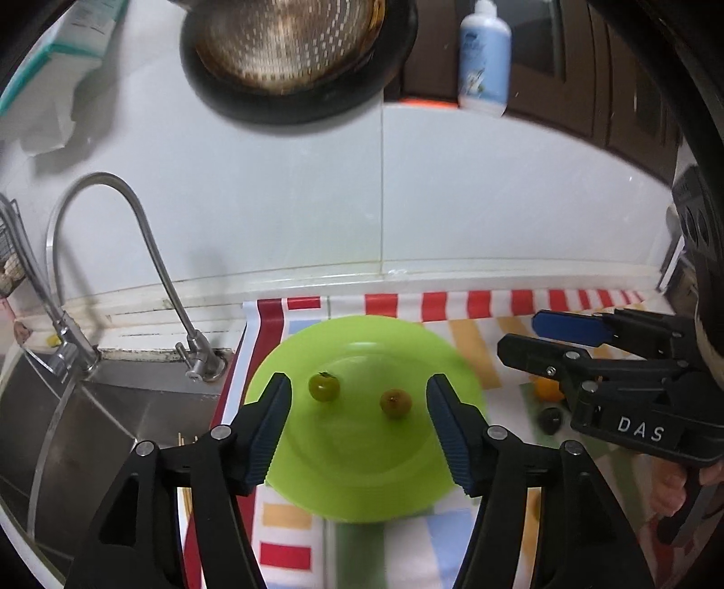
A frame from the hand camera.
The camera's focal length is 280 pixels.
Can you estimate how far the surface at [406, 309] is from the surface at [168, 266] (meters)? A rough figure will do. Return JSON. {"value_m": 0.32}
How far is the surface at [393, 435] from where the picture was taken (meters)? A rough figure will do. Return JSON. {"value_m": 0.22}
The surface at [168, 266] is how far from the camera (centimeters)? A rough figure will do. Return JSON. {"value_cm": 31}
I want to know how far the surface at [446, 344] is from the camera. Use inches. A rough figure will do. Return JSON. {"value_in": 11}
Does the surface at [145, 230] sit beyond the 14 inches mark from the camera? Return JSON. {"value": false}
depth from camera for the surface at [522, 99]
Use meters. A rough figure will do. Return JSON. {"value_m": 0.25}
